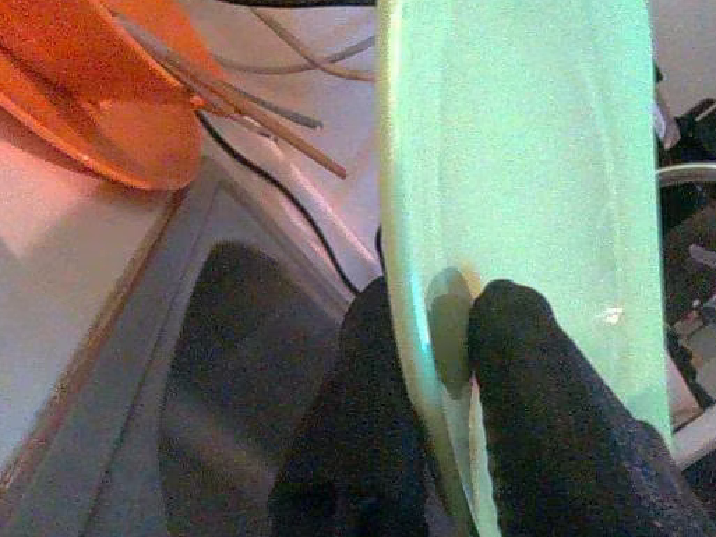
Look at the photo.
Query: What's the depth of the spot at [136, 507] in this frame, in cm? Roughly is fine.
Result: 17 centimeters
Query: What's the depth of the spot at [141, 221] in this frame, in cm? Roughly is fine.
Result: 29 centimeters
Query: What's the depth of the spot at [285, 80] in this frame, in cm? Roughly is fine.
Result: 49 centimeters
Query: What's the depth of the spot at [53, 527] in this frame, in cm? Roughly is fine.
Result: 14 centimeters
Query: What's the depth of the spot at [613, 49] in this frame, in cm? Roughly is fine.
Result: 18 centimeters
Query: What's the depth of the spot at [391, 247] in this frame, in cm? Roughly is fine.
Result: 7 centimeters
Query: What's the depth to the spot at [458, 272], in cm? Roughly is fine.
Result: 11 centimeters
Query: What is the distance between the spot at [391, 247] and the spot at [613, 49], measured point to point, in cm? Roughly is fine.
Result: 15 centimeters
